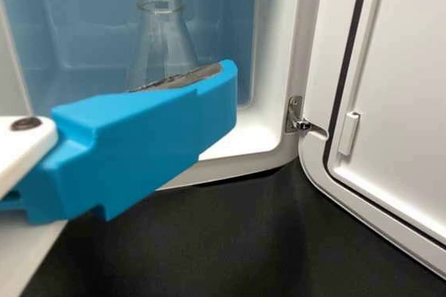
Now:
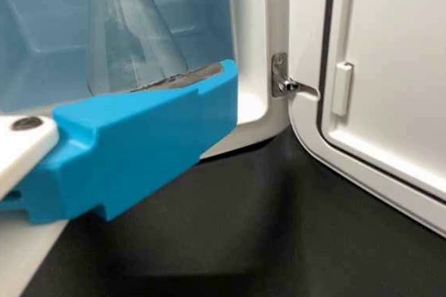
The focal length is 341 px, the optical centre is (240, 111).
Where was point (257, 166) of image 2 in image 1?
[266, 192]
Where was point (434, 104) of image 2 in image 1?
[424, 155]
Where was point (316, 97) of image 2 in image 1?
[325, 137]
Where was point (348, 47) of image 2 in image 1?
[357, 99]
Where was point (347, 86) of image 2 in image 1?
[353, 132]
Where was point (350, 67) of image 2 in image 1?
[357, 117]
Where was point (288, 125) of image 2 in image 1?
[296, 157]
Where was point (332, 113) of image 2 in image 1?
[338, 152]
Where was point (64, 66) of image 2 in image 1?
[92, 82]
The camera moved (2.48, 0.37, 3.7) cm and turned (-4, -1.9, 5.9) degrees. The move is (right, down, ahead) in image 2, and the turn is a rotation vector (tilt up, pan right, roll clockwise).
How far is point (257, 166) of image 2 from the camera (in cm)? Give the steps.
Same point in image 1: (266, 192)
Lens distortion: small
Corrected for the turn = (266, 192) rotated by (4, 1.9, -5.9) degrees = (284, 164)
Shift in x = 284 - 257 = 27 px
Pixels from centre = 284 - 240 = 44 px
Depth = (focal length * move right - pixels from centre * move ahead) / shift = (341 * 2.48 - 44 * 3.7) / 27 = (845.68 - 162.8) / 27 = 682.88 / 27 = 25.3 cm
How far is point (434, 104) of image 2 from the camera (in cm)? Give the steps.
Same point in image 1: (424, 155)
Lens distortion: small
Corrected for the turn = (424, 155) rotated by (4, 1.9, -5.9) degrees = (440, 112)
Shift in y = 112 - 104 = 8 px, too small to triangulate
Estimated depth: about 17.0 cm
